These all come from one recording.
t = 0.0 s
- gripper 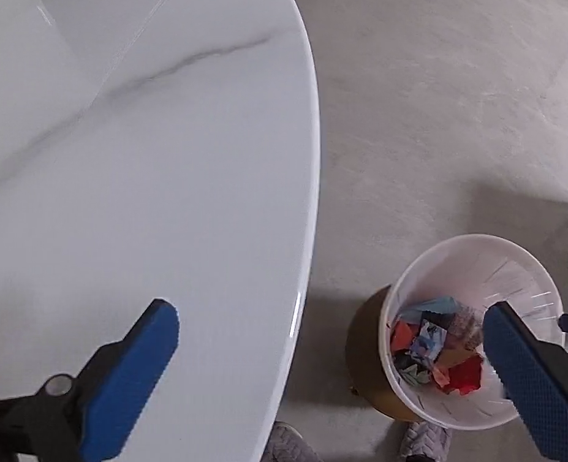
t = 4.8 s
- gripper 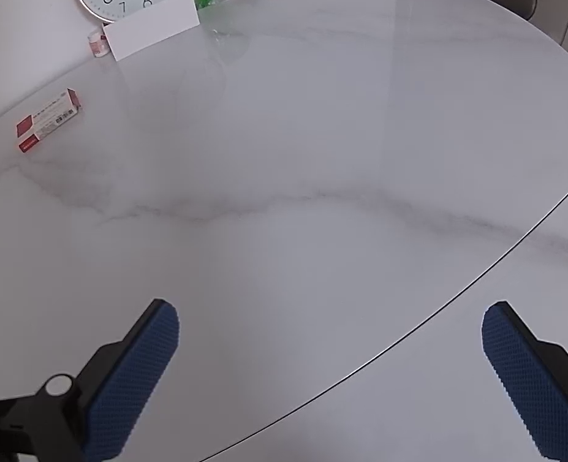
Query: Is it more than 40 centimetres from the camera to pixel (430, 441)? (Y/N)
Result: N
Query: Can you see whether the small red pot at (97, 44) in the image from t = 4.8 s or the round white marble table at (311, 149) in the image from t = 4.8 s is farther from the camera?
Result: the small red pot
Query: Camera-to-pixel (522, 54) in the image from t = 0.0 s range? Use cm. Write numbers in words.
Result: one hundred seventeen centimetres
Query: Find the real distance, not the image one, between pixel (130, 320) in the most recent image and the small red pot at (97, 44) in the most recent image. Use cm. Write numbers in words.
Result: sixty-two centimetres
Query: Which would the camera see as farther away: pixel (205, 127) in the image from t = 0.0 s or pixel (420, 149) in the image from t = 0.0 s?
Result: pixel (420, 149) in the image from t = 0.0 s
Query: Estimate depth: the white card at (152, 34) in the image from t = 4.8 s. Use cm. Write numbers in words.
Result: sixty-six centimetres
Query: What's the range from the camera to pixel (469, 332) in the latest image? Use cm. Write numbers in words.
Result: thirty-two centimetres
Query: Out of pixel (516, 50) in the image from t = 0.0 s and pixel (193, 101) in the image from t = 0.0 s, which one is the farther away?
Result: pixel (516, 50) in the image from t = 0.0 s
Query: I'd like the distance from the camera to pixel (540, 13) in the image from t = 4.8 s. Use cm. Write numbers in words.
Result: one hundred forty-five centimetres
